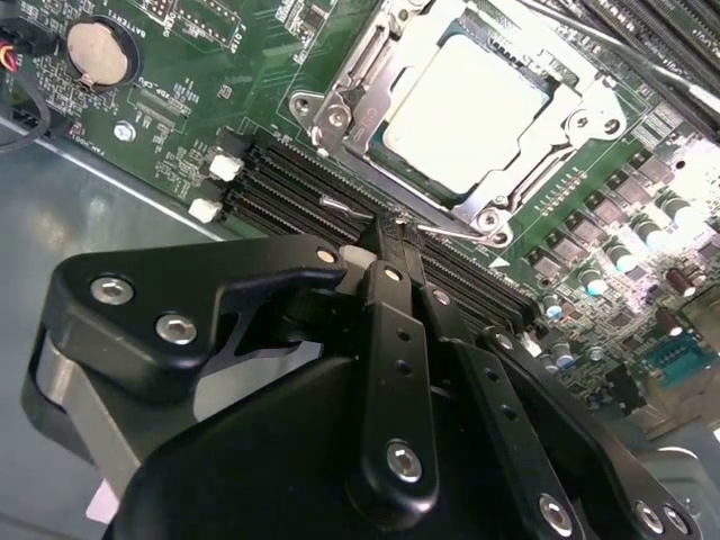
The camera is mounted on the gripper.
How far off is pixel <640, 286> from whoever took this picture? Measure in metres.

0.192

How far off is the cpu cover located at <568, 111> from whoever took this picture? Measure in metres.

0.148

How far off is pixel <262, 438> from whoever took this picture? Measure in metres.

0.064

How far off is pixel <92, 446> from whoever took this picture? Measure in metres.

0.068

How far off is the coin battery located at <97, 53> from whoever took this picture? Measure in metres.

0.147

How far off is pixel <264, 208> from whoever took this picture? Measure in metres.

0.180

